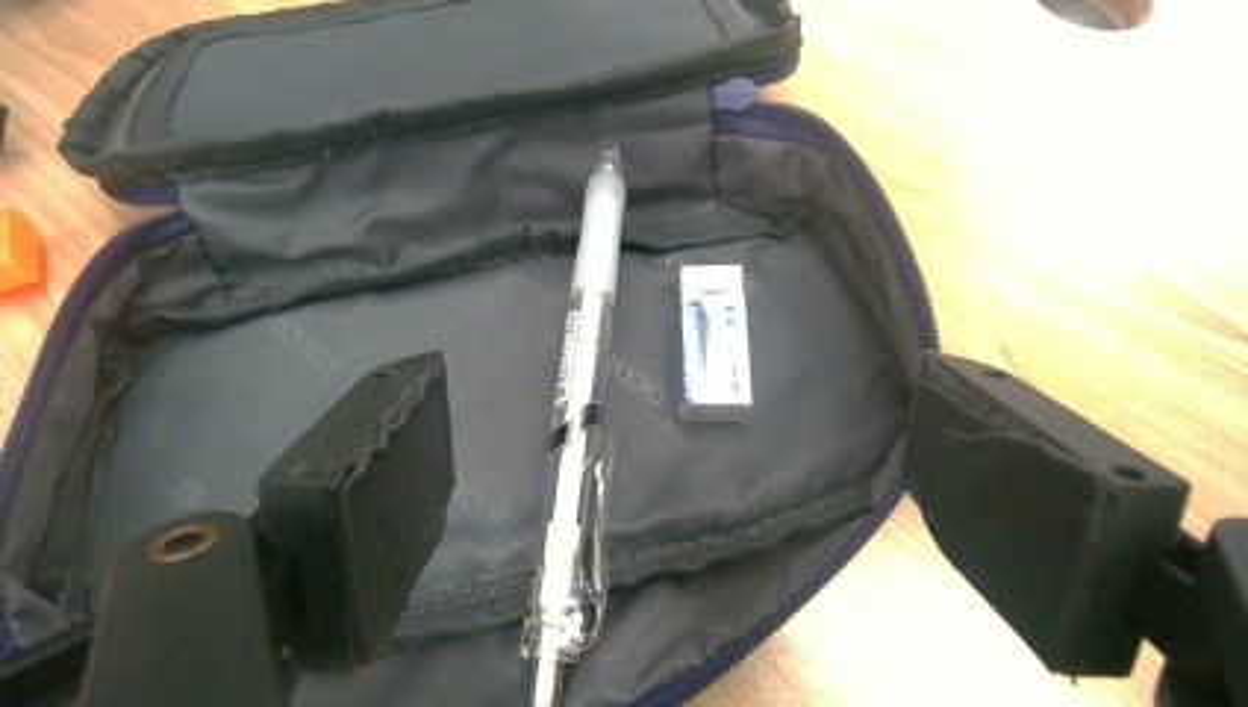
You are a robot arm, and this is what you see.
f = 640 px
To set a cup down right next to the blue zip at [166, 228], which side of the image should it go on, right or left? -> Left.
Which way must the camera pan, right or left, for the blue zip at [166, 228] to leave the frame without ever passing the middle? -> Right.
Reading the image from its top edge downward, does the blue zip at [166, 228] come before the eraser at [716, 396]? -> Yes.
